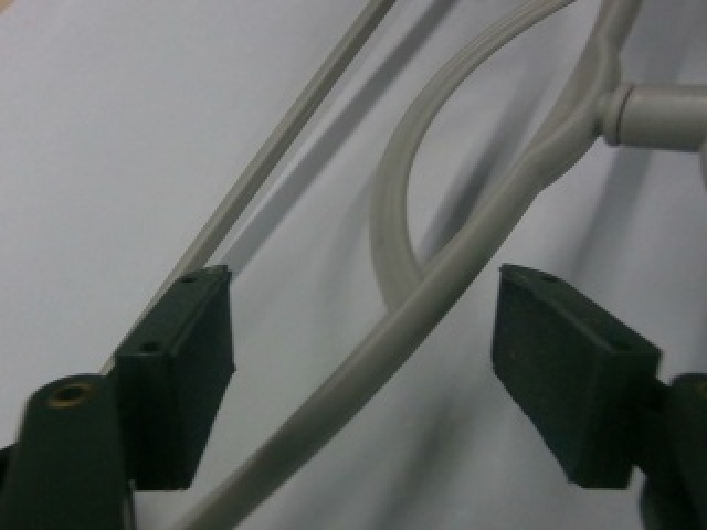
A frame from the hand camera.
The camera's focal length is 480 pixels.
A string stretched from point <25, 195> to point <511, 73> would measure 9 in.
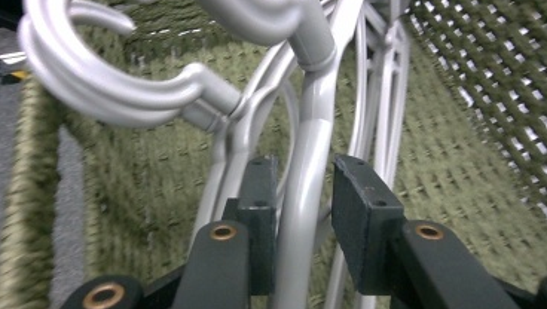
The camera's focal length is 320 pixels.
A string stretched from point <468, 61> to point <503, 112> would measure 2 in.
